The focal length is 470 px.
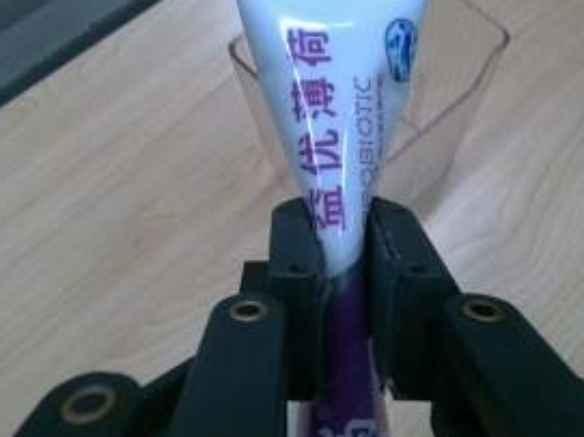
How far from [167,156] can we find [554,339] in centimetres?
27.4

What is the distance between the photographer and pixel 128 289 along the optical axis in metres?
0.297

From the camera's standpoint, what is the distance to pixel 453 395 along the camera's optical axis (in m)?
0.074

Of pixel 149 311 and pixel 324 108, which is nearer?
pixel 324 108

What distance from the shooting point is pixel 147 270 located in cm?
30.2

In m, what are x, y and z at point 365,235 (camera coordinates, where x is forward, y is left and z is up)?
(0.094, -0.015, -0.003)

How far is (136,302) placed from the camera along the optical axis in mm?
293

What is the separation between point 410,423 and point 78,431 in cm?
22.9

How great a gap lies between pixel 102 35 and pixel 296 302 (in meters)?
1.421

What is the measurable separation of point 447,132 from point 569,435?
22.2cm

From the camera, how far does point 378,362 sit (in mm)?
89

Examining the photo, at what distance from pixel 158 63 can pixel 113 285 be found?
19.1 cm

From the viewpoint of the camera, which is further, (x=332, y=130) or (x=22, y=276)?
(x=22, y=276)

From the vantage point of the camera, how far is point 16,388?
0.275 metres

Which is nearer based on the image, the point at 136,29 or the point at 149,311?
the point at 149,311

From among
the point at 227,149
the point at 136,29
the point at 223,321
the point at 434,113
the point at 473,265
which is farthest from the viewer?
the point at 136,29

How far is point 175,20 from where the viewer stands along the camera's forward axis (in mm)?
406

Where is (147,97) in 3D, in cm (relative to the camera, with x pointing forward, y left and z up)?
(36.8, 11.4, 9.6)

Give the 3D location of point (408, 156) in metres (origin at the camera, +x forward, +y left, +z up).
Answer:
(0.236, -0.059, 0.032)

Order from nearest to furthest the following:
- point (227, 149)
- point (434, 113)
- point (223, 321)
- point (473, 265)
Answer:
point (223, 321)
point (473, 265)
point (434, 113)
point (227, 149)

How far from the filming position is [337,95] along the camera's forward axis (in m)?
0.083

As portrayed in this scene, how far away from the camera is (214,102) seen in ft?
1.178

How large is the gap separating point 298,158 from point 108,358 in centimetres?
24.0
